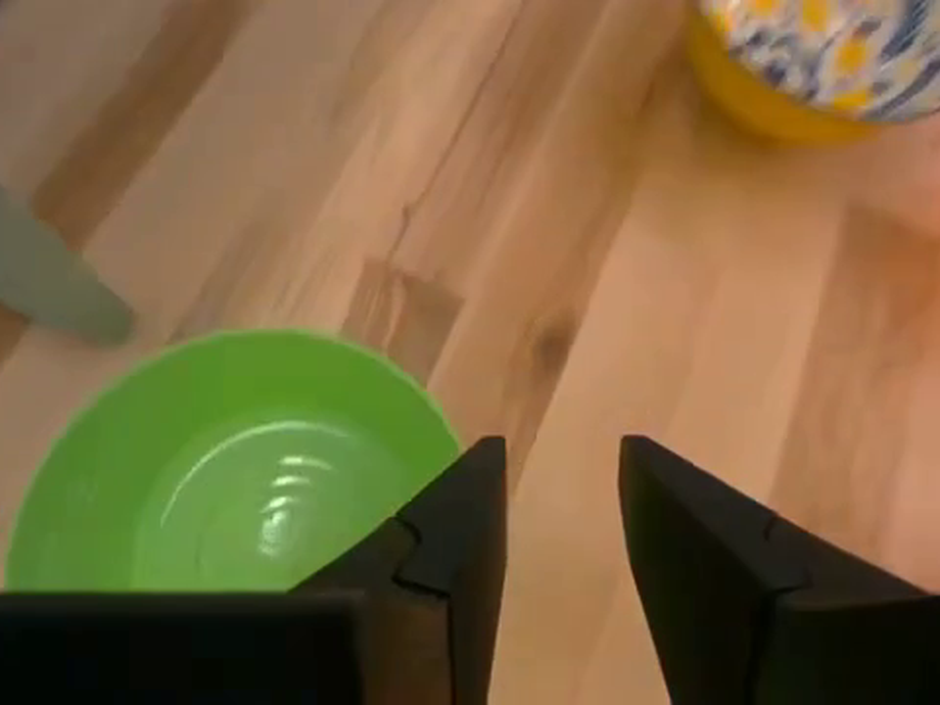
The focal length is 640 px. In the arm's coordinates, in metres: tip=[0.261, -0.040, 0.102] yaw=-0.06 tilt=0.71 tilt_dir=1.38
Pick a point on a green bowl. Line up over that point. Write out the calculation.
Green bowl: pixel (224, 470)
Going straight down, the gripper lands at: (504, 532)
Gap right in the picture: about -0.089 m
Gap up in the picture: about 0.016 m
Picture right, in the arm's axes = (cos(yaw), sin(yaw)) = (cos(-0.06), sin(-0.06)) = (0.998, -0.060)
Picture up, in the arm's axes = (-sin(yaw), cos(yaw)) = (0.060, 0.998)
Move = gap right * picture right + gap up * picture up = -0.089 * (0.998, -0.060) + 0.016 * (0.060, 0.998) = (-0.088, 0.021) m
Target = tip + move = (0.261, -0.040) + (-0.088, 0.021) = (0.173, -0.019) m
Length of the move = sqrt((-0.088)^2 + 0.021^2) = 0.090 m
Lined up before moving (within 0.02 m)? 0.090 >= 0.02, so no
